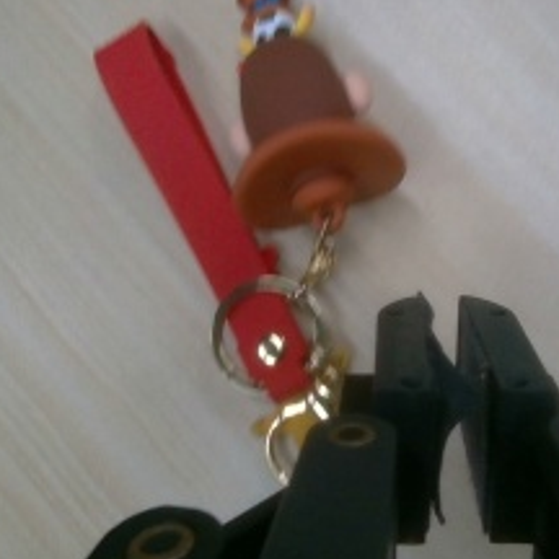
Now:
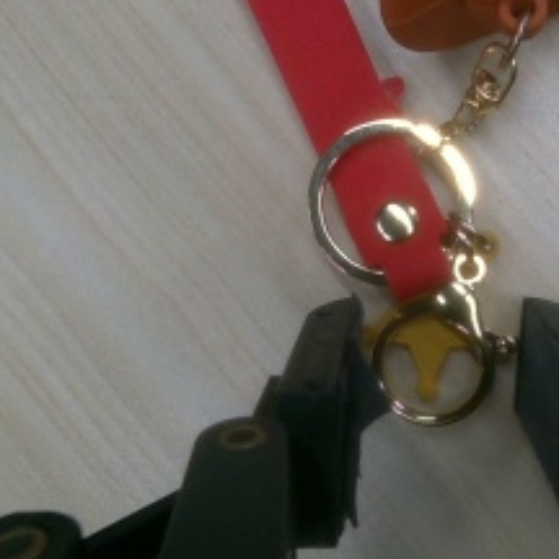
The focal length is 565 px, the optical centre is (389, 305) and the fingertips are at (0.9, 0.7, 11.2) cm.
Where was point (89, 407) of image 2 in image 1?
[72, 488]
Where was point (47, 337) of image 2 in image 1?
[41, 436]
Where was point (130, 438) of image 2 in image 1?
[102, 511]
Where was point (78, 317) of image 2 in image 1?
[63, 420]
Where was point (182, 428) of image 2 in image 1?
[138, 502]
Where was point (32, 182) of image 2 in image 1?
[30, 326]
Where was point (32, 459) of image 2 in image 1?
[31, 528]
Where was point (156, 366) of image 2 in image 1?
[119, 455]
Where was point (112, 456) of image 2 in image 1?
[89, 525]
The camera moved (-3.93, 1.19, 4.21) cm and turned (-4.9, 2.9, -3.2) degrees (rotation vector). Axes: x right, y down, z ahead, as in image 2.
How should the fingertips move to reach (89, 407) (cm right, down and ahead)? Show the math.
In image 1: (72, 488)
Lens distortion: small
With the camera's turn undone = (72, 488) rotated by (4.9, -2.9, 3.2) degrees = (32, 422)
Shift in x = 32 - 89 = -57 px
Pixels from centre = 32 - 389 = -357 px
Depth = (focal length * move right - pixels from centre * move ahead) / shift = (565 * (-3.93) - (-357) * 4.21) / (-57) = (-2220.45 - (-1502.97)) / (-57) = -717.48 / (-57) = 12.6 cm
Right of the camera = (x - centre x) * depth / focal length = (89 - 389) * 12.6 / 565 = -6.7 cm
Down from the camera = (y - centre y) * depth / focal length = (407 - 305) * 12.6 / 565 = 2.3 cm
Offset = (right, down, depth) - fingertips = (-6.7, 2.3, 12.6) - (0.9, 0.7, 11.2) = (-7.6, 1.6, 1.4) cm
Between the fingers? no
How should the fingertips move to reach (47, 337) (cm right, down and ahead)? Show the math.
In image 1: (41, 436)
Lens distortion: small
With the camera's turn undone = (41, 436) rotated by (4.9, -2.9, 3.2) degrees = (0, 369)
Shift in x = 0 - 47 = -47 px
Pixels from centre = 0 - 389 = -389 px
Depth = (focal length * move right - pixels from centre * move ahead) / shift = (565 * (-3.93) - (-389) * 4.21) / (-47) = (-2220.45 - (-1637.69)) / (-47) = -582.76 / (-47) = 12.4 cm
Right of the camera = (x - centre x) * depth / focal length = (47 - 389) * 12.4 / 565 = -7.5 cm
Down from the camera = (y - centre y) * depth / focal length = (337 - 305) * 12.4 / 565 = 0.7 cm
Offset = (right, down, depth) - fingertips = (-7.5, 0.7, 12.4) - (0.9, 0.7, 11.2) = (-8.4, 0.0, 1.2) cm
Between the fingers? no
